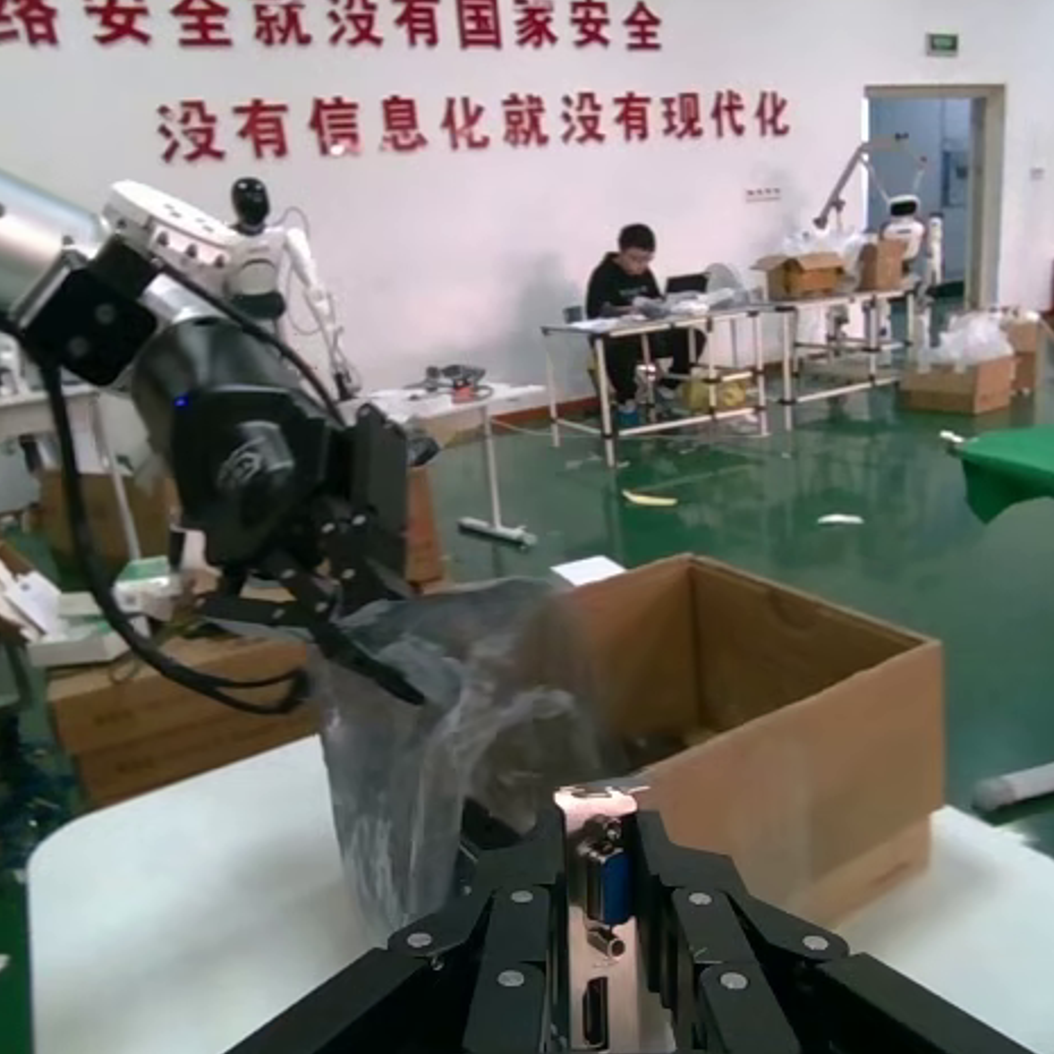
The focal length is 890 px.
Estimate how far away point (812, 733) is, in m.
0.493
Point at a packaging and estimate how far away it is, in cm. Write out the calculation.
Position in the image: (792, 275)
Opposite edges: (768, 278), (842, 271)
Size in pixels = √((842 - 768)² + (278 - 271)²) = 74 px
Real size ≈ 38.9 cm
Depth = focal length · real size / size in pixels = 890 · 38.9 / 74 = 467.9 cm
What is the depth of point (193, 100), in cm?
425.6
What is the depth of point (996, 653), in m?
2.267
